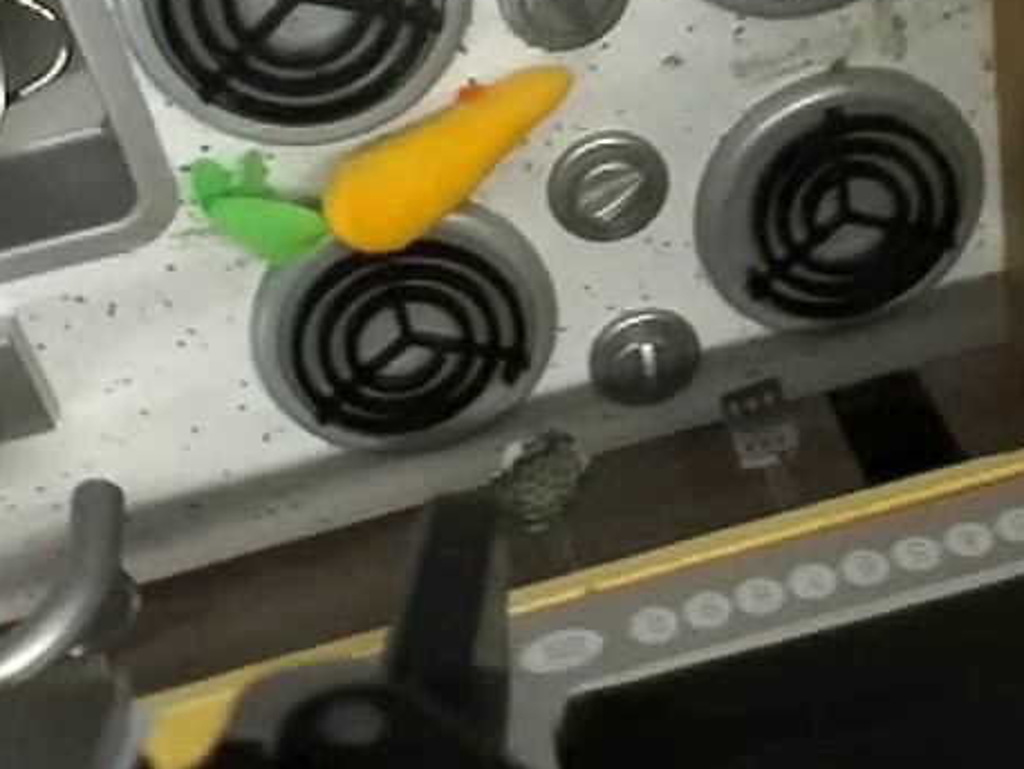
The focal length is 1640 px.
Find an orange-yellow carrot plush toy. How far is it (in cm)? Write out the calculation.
Pixel: (420, 167)
Endpoints: (330, 227), (563, 98)
Size in the image = √((563 - 330)² + (227 - 98)²) = 266 px
True size ≈ 10.8 cm
Depth = focal length × true size / size in the image = 1640 × 10.8 / 266 = 66.6 cm
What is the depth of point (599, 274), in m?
0.733
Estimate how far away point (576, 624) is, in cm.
47.0
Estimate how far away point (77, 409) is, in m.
0.717
